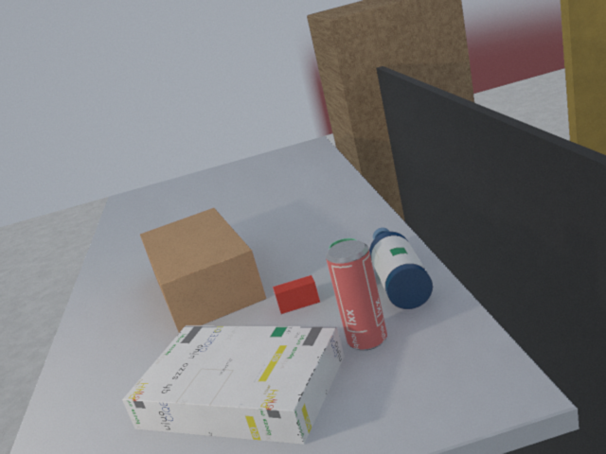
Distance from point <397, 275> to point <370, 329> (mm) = 93
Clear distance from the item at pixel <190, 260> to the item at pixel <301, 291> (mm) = 37
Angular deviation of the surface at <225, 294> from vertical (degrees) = 0
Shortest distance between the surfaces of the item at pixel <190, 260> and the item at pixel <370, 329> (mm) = 190
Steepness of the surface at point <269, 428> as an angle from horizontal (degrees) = 90
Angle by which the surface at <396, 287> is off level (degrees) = 90
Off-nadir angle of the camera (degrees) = 67
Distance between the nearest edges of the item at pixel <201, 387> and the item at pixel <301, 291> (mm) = 94
